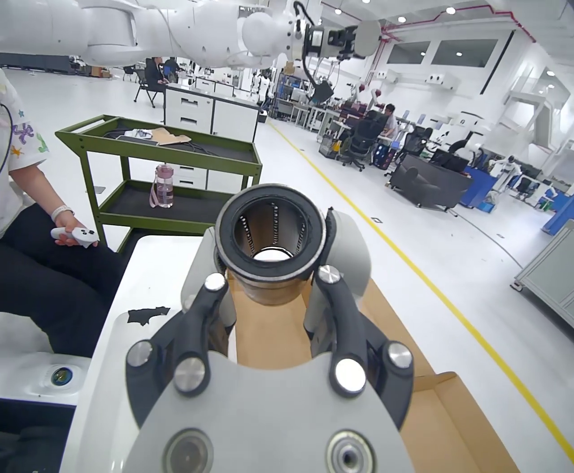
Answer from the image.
the brown box floor seen at <268, 335> range from camera - 0.47 m
the surface at <77, 87> distance from viewpoint - 3.47 m
depth to the green cart seen at <157, 157> - 0.75 m
estimated 3D distance, the brown box floor seen at <268, 335> to the green cart seen at <157, 157> - 0.70 m
dist the surface at <452, 14> to the surface at <77, 87> - 7.67 m
the surface at <303, 112> distance from the surface at <154, 186> - 5.32 m
